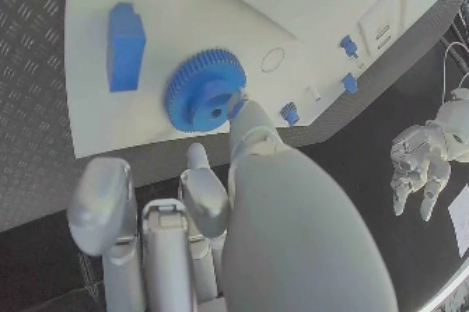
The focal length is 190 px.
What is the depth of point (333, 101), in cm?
34.8
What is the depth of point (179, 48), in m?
0.09
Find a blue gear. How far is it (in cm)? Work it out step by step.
Position in the image: (206, 90)
Edge pixels: (181, 130), (224, 50)
Span in pixels = √((224 - 181)² + (130 - 50)²) = 91 px
True span ≈ 5.6 cm
Distance from the camera = focal length · true span / span in pixels = 190 · 5.6 / 91 = 11.7 cm
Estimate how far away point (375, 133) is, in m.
0.87
